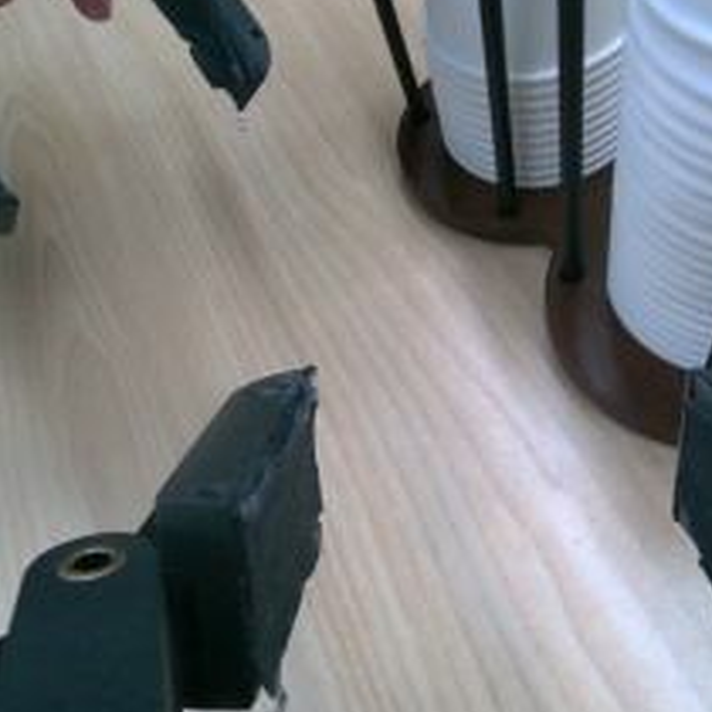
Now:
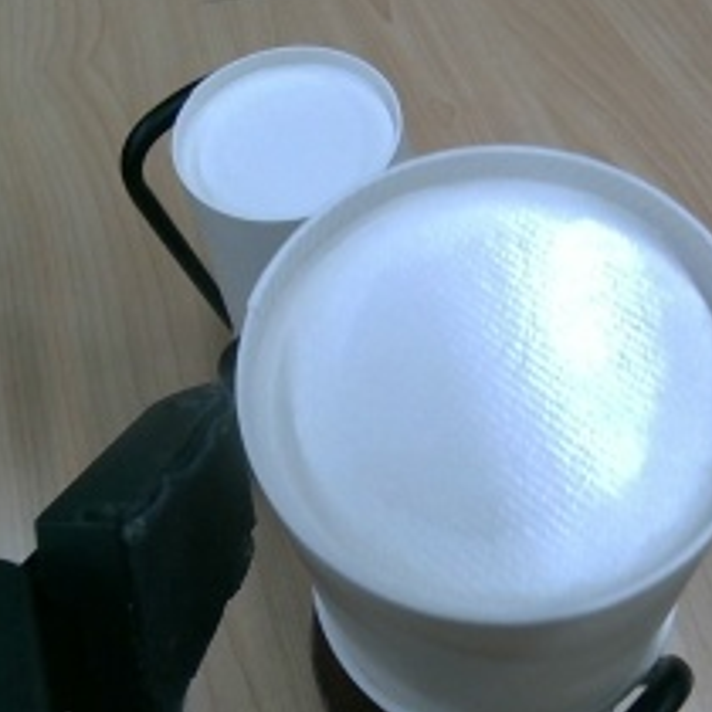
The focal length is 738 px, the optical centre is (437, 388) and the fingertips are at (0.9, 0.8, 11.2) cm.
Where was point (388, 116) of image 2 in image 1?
out of view
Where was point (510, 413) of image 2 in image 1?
out of view
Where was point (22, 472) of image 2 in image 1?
[206, 271]
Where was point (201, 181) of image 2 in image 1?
out of view
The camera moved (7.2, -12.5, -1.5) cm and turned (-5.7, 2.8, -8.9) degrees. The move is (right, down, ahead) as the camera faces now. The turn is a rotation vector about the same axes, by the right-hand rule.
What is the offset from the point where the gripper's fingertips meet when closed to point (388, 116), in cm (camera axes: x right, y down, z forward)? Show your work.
Same point in image 1: out of view, so can't triangulate
Depth by eye ≈ 17.7 cm
Right of the camera = (x − centre x) × depth / focal length = (388 − 437) × 17.7 / 738 = -1.2 cm
Down from the camera = (y − centre y) × depth / focal length = (116 − 388) × 17.7 / 738 = -6.5 cm
Offset = (right, down, depth) − fingertips = (-1.2, -6.5, 17.7) − (0.9, 0.8, 11.2) = (-2.1, -7.3, 6.5) cm
Between the fingers? no
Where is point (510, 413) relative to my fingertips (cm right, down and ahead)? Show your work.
Same point in image 1: out of view, so can't triangulate
Depth by eye ≈ 8.5 cm
Right of the camera = (x − centre x) × depth / focal length = (510 − 437) × 8.5 / 738 = 0.8 cm
Down from the camera = (y − centre y) × depth / focal length = (413 − 388) × 8.5 / 738 = 0.3 cm
Offset = (right, down, depth) − fingertips = (0.8, 0.3, 8.5) − (0.9, 0.8, 11.2) = (-0.1, -0.5, -2.7) cm
Between the fingers? maybe
